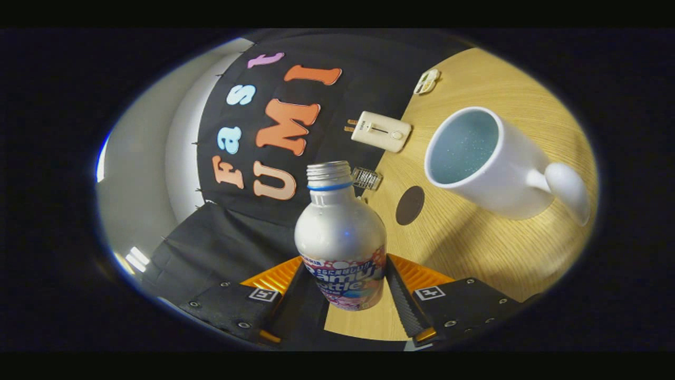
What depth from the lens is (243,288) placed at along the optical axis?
0.235ft

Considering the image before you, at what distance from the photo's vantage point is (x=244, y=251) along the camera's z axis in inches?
44.56

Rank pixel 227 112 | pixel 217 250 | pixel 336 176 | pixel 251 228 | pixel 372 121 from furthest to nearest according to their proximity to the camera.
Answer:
pixel 251 228 → pixel 217 250 → pixel 227 112 → pixel 372 121 → pixel 336 176

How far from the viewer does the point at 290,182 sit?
1.126 meters

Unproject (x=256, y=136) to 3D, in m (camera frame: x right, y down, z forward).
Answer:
(-0.525, -0.426, 0.907)

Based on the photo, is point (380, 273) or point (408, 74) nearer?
point (380, 273)

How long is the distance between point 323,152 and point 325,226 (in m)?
0.916

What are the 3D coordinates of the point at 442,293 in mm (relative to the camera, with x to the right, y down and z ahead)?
(52, 57, 64)

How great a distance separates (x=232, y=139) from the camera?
3.022 feet

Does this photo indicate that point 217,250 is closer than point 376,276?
No

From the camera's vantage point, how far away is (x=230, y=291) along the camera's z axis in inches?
2.58

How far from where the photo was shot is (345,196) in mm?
105

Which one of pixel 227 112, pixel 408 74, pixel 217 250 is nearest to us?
pixel 408 74

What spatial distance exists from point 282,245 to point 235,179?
0.708m

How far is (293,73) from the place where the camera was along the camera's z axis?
2.127ft

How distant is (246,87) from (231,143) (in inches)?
17.58

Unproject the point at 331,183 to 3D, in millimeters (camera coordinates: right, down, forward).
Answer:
(-6, -9, 99)

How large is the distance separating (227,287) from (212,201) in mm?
1714

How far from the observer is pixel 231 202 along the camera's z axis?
1.286 m

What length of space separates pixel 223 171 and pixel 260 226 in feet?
2.021

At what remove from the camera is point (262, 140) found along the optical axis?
0.923m

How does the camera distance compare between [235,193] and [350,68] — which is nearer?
[350,68]

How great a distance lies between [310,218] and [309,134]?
898 millimetres
